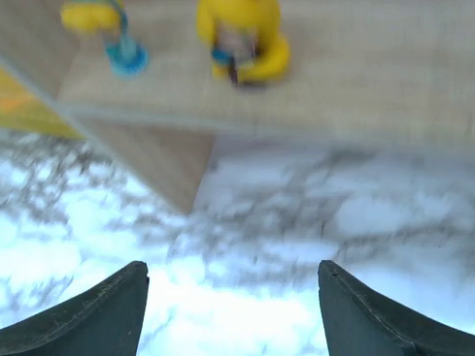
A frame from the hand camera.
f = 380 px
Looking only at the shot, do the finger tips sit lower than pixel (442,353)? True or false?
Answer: False.
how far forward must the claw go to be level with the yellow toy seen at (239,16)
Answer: About 83 millimetres.
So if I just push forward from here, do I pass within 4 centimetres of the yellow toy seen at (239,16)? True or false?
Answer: False.
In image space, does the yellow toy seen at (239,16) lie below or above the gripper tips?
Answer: Above.
